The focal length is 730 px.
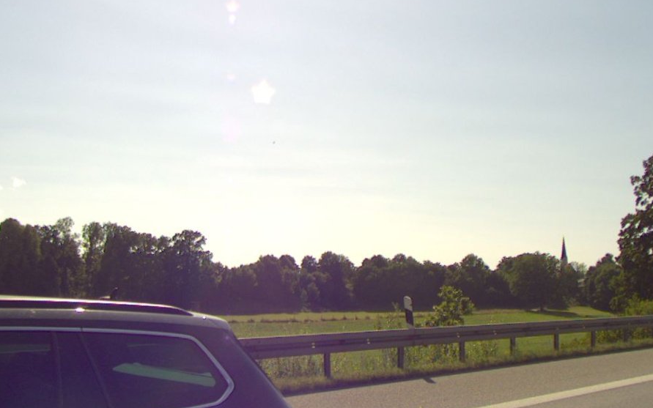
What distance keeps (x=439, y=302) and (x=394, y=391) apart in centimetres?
1856

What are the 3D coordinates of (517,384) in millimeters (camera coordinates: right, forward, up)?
(2831, 11207, -2622)

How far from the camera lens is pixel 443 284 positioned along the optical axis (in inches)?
1139

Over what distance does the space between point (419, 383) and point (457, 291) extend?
18.3m

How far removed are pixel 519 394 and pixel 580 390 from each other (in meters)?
1.43

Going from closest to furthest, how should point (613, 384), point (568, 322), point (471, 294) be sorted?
point (613, 384)
point (568, 322)
point (471, 294)

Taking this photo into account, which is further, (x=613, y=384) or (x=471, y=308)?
(x=471, y=308)

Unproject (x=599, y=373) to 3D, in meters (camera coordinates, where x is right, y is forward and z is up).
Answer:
(4.49, 12.70, -2.77)

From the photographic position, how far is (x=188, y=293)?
12.1ft

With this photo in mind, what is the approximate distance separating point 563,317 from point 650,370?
363cm

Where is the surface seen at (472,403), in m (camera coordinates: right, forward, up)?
(1.79, 9.21, -2.40)

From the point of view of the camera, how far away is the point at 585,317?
58.5 ft

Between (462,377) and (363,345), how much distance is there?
5.23ft

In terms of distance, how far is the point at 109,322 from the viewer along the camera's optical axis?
2.65 m

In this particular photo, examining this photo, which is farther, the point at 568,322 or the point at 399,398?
the point at 568,322

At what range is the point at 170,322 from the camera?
290 centimetres

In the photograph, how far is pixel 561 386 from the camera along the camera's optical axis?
10977 millimetres

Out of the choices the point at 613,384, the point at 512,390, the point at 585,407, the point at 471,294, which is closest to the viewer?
the point at 585,407

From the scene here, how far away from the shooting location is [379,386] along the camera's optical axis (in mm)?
10552

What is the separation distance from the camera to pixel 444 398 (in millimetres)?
9495

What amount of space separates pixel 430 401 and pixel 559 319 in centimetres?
845

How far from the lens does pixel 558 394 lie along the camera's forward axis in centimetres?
1059

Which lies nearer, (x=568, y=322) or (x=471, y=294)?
(x=568, y=322)
